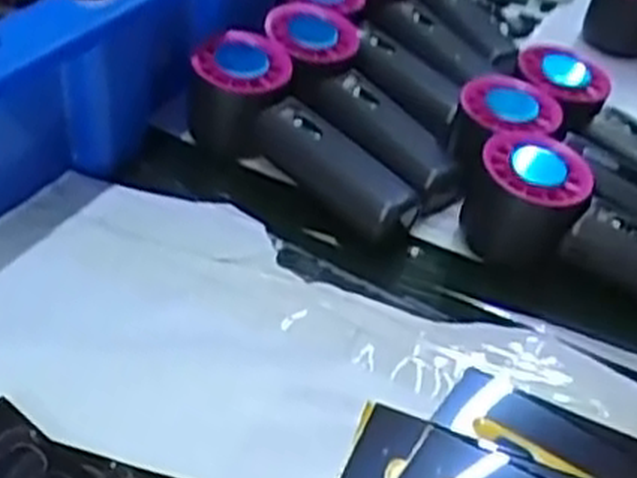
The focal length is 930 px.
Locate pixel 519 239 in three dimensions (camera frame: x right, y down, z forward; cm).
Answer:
(10.2, 0.0, 47.3)

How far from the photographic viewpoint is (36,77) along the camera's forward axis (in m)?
0.47

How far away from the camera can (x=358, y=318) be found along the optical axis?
0.45 meters

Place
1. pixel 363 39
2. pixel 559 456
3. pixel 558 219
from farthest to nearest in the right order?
pixel 363 39
pixel 558 219
pixel 559 456

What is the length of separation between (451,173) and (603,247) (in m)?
0.09

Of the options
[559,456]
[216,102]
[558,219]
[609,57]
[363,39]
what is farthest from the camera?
[609,57]

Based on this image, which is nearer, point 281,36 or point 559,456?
point 559,456

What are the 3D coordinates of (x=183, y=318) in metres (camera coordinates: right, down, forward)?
(-0.064, 0.038, 0.439)

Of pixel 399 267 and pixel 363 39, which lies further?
pixel 363 39

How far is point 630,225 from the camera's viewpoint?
1.581ft

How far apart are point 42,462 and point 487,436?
0.19 metres

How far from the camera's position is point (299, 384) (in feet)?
1.39

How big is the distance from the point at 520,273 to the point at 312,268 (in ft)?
0.35

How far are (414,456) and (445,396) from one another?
4.4 centimetres

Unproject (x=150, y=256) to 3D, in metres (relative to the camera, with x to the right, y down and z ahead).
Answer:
(-0.084, 0.009, 0.463)

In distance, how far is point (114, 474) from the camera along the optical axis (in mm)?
351

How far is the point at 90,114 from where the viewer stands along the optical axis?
49.6 cm

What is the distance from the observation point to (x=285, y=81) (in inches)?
20.64

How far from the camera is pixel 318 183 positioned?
1.670 feet

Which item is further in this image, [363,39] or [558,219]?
[363,39]

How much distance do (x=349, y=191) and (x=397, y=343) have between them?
0.09m

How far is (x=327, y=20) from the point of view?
582 mm

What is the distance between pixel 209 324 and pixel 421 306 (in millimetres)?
108
